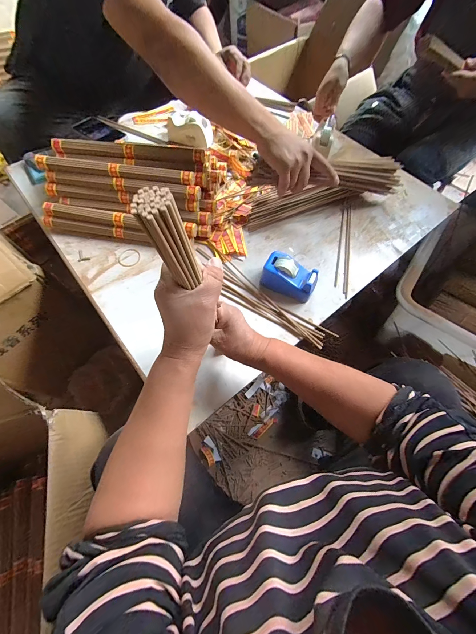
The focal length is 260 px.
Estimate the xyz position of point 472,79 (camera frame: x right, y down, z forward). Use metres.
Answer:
(0.549, -0.556, 0.617)

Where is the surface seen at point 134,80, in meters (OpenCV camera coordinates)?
(-0.320, -0.735, 0.820)

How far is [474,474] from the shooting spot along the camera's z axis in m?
0.208

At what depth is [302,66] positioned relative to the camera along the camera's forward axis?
104.9cm

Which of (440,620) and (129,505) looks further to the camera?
(129,505)

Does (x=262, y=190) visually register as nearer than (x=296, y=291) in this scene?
No

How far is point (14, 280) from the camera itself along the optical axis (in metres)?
0.555

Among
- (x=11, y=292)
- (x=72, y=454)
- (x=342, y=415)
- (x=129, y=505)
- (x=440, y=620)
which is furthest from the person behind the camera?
(x=11, y=292)

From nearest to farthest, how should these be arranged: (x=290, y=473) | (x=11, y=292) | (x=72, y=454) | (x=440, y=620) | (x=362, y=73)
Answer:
1. (x=440, y=620)
2. (x=72, y=454)
3. (x=11, y=292)
4. (x=290, y=473)
5. (x=362, y=73)

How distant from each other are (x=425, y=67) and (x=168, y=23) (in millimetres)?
809

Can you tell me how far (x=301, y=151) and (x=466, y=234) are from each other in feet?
2.029

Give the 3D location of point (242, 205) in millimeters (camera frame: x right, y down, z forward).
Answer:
(9, -251, 595)

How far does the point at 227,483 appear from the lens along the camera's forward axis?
28.98 inches

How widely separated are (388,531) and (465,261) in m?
0.903

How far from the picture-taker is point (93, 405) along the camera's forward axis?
0.811 m

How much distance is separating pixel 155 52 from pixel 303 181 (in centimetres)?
34.6

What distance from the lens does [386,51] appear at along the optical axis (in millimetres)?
1436

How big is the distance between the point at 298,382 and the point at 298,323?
6.21 inches

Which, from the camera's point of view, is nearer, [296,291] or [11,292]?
[296,291]

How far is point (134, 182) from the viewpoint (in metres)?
0.524

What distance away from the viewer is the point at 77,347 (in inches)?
37.65

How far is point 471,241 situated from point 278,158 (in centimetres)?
66.7

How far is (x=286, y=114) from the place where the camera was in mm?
774
